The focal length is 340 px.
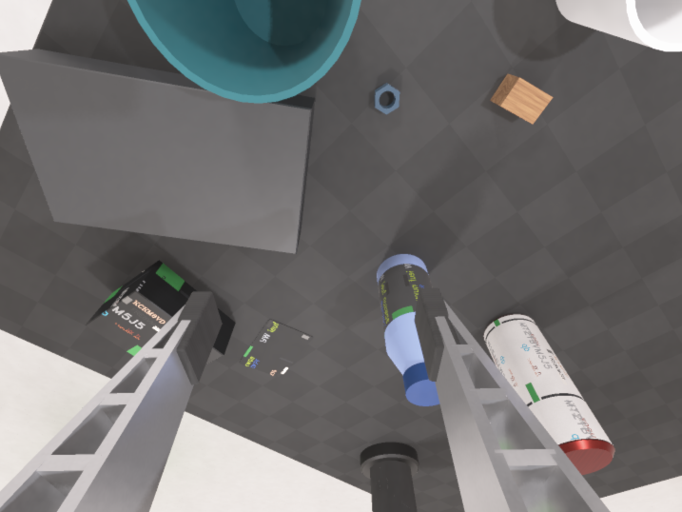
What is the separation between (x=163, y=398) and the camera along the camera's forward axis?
0.286 feet

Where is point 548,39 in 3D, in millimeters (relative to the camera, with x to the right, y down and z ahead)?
(131, -136, 212)

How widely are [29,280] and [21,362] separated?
1948mm

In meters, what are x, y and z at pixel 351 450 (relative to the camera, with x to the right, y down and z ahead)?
(0.016, 0.300, 0.517)

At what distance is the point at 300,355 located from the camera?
388 mm

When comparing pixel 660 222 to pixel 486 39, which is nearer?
pixel 486 39

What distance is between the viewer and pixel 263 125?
0.680 feet

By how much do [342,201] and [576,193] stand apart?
0.189 meters

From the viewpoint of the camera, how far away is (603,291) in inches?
13.02

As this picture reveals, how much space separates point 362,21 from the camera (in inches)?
8.13

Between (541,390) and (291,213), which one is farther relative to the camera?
(541,390)

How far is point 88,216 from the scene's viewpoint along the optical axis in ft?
0.801

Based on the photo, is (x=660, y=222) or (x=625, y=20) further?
(x=660, y=222)

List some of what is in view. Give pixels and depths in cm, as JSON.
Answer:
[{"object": "can", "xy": [548, 390], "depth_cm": 27.4}, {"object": "box", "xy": [160, 151], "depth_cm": 21.7}, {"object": "block", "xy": [521, 98], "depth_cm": 21.4}, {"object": "bottle", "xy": [400, 326], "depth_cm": 24.0}, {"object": "nut", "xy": [394, 103], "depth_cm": 22.6}]

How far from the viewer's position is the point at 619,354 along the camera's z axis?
385 mm

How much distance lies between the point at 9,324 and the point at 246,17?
0.401m

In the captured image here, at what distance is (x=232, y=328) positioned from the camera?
34.8cm

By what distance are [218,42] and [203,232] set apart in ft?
0.425
